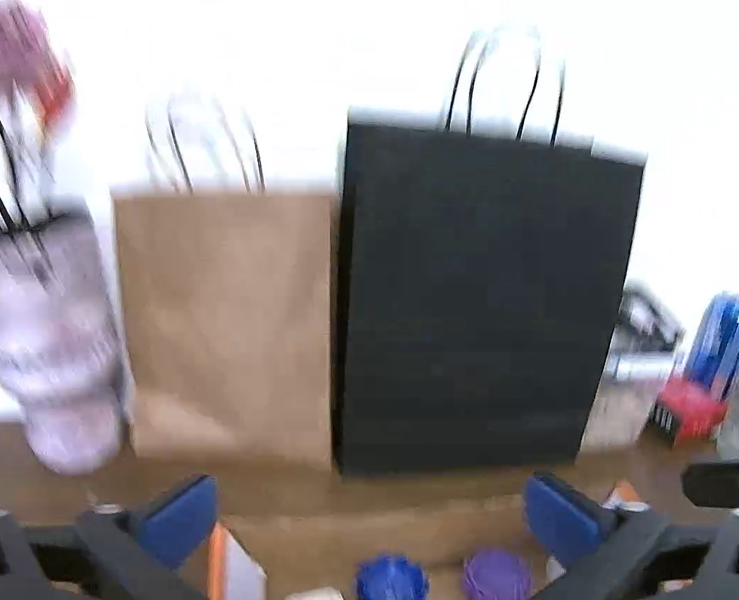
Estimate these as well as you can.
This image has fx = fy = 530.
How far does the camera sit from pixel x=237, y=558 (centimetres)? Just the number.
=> 32.9
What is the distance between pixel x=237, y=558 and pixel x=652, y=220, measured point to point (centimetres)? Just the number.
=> 55.5
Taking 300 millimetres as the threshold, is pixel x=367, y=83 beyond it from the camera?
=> yes
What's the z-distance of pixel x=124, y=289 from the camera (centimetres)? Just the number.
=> 46.8
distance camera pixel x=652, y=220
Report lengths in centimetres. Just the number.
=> 55.3
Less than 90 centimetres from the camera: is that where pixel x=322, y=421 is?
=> yes
